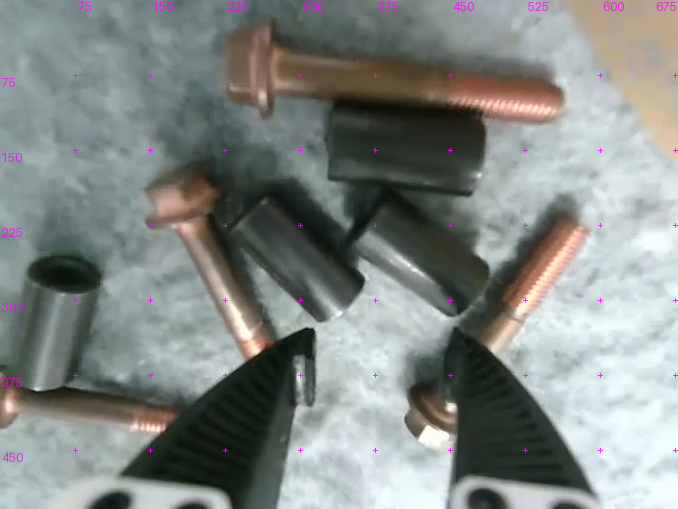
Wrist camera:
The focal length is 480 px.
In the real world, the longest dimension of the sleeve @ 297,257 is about 34mm.
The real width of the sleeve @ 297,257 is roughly 16mm.
